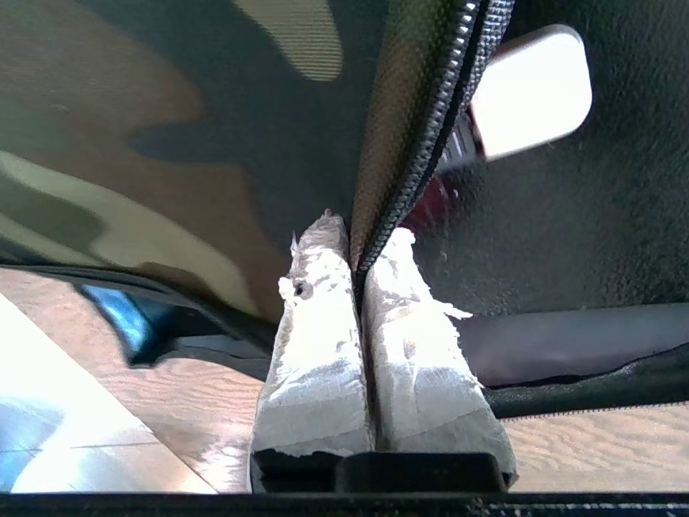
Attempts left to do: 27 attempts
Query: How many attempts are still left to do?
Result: 27 attempts left
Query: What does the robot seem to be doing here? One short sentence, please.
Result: It seems to be gripping the edge of a camouflage bag, perhaps to open or close it.
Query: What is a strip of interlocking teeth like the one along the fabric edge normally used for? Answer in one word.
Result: Fastening
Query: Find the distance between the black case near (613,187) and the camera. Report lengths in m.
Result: Maybe 0.289 m.
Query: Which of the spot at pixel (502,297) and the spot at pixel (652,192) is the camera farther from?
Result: the spot at pixel (502,297)
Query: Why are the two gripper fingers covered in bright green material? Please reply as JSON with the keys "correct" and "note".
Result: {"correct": false, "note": "The covering on the gripper fingers is white and worn, not bright green."}
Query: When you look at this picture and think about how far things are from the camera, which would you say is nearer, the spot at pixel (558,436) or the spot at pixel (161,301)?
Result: The spot at pixel (558,436) is closer.
